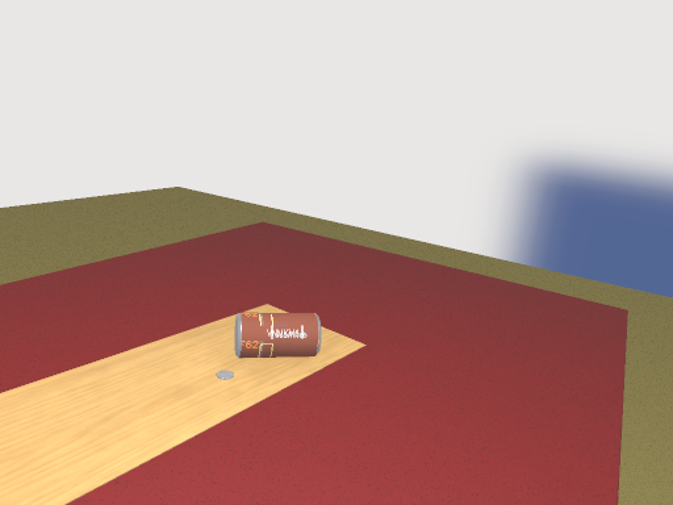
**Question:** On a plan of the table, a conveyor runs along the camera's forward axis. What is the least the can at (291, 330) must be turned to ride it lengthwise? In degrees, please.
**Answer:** 74 degrees

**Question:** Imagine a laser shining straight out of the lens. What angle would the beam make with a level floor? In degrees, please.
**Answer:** 16 degrees

